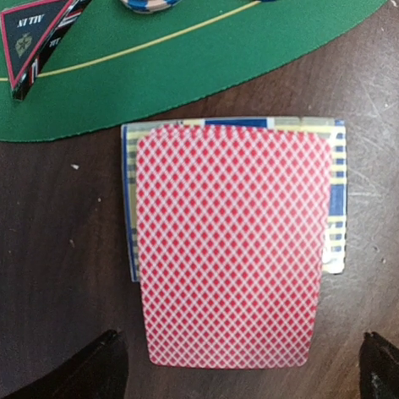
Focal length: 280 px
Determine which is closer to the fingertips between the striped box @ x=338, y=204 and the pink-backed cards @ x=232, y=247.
Pretty sure it's the pink-backed cards.
